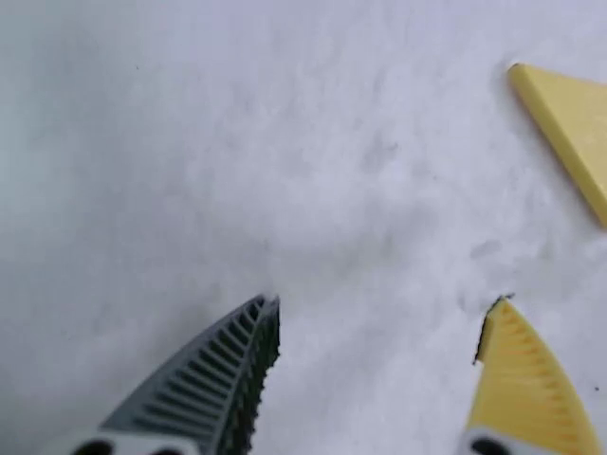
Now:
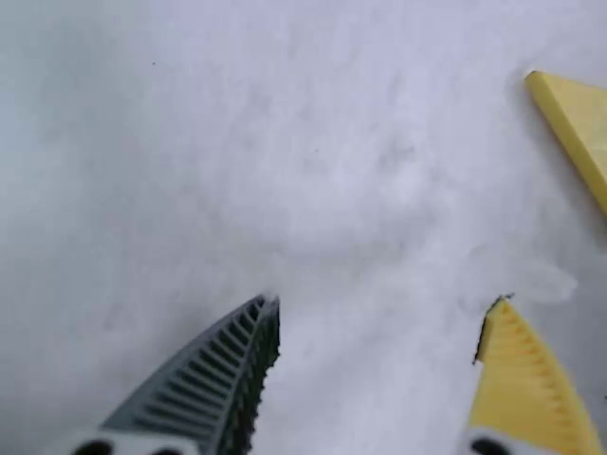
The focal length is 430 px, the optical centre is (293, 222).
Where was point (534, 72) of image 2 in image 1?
[517, 64]
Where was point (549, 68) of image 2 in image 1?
[531, 63]
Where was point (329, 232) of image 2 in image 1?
[319, 233]
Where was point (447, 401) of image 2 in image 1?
[444, 401]
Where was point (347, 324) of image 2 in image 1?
[340, 327]
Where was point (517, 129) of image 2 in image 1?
[502, 124]
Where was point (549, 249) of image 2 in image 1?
[539, 243]
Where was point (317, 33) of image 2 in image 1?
[299, 32]
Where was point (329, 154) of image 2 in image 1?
[316, 153]
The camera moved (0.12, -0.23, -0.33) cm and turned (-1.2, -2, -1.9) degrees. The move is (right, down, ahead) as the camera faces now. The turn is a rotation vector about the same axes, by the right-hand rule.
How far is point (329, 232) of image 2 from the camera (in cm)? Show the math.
Match in image 1: (319, 233)
Lens distortion: small
Without the rotation = (319, 233) rotated by (1.2, 2, 1.9) degrees = (334, 225)
Disparity in y = 225 − 232 = -7 px, too small to triangulate
Estimated depth ≈ 14.1 cm
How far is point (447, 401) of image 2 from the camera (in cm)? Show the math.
Match in image 1: (444, 401)
Lens distortion: small
Without the rotation = (444, 401) rotated by (1.2, 2, 1.9) degrees = (454, 398)
Disparity in x = 454 − 447 = 7 px, too small to triangulate
Estimated depth ≈ 14.0 cm
